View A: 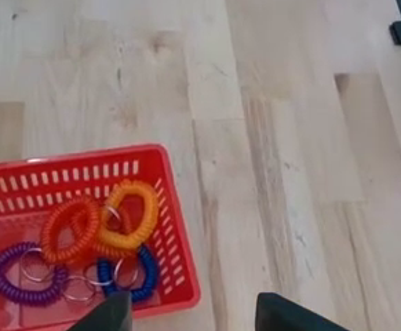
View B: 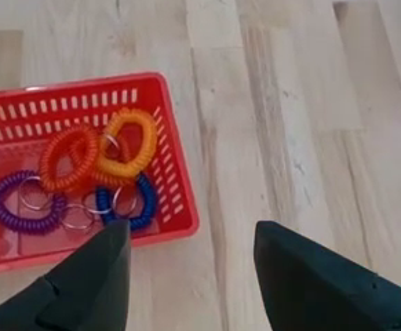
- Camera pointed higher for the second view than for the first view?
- No
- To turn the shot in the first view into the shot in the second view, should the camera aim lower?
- Yes
